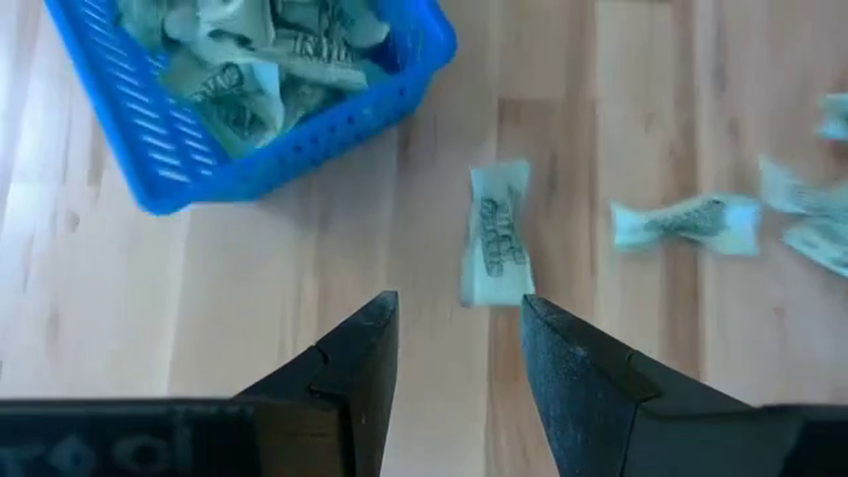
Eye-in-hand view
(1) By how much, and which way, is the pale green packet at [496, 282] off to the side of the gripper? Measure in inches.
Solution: 0.7 inches right.
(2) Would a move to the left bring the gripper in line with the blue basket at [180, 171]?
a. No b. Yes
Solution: b
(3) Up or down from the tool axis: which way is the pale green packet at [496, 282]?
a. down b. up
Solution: a
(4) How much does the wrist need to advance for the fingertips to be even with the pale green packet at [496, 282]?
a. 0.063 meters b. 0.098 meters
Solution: a
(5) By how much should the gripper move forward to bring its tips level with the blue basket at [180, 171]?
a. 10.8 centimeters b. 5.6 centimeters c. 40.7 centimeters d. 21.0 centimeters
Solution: b
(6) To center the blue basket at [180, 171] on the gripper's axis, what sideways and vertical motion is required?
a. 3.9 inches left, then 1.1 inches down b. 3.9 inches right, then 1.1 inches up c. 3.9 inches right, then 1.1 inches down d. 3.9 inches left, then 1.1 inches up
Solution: d
